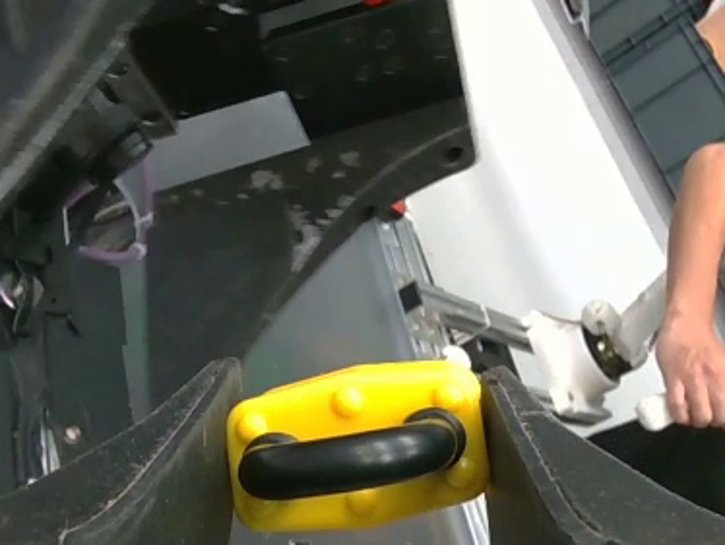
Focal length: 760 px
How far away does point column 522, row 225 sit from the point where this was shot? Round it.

8 ft.

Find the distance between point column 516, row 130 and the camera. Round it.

8 ft.

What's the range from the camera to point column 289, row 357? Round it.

2 ft.

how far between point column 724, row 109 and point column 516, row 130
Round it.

2 ft.

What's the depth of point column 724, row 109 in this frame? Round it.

8 ft.

